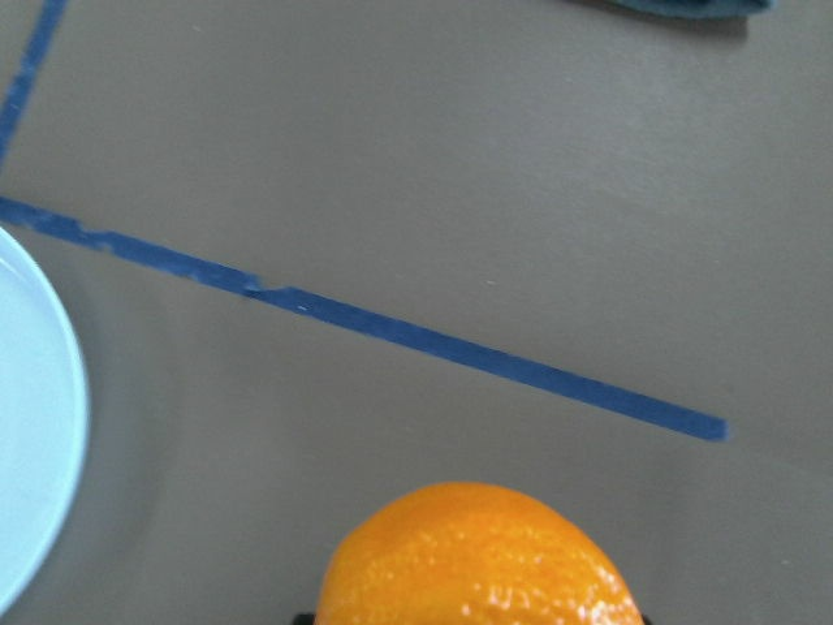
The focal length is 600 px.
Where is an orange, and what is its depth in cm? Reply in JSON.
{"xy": [461, 552], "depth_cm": 14.0}
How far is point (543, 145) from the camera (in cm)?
25.7
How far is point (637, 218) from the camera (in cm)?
25.2
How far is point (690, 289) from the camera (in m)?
0.248
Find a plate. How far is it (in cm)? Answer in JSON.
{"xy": [44, 406], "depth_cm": 23.7}
